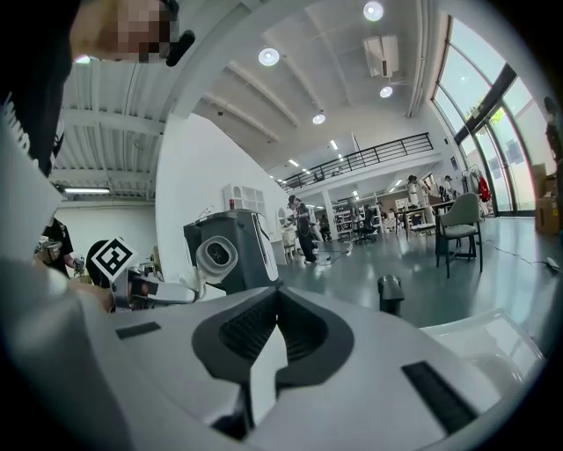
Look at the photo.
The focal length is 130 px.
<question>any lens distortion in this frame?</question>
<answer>Yes, strong fisheye with dark corners</answer>
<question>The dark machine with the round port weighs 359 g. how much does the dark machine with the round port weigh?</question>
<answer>It weighs 359 g.</answer>
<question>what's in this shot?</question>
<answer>A fisheye wrist or gripper view of a large, bright indoor space with people, tables, chairs and a mezzanine, with a dark machine with a round port just beyond the gripper.</answer>
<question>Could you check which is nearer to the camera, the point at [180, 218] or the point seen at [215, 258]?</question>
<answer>The nearer to the camera, of the point at [180, 218] and the point seen at [215, 258], is the point seen at [215, 258].</answer>
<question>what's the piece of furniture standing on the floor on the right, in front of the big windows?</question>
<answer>A chair</answer>
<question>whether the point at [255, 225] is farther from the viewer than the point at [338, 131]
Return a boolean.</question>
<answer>false</answer>
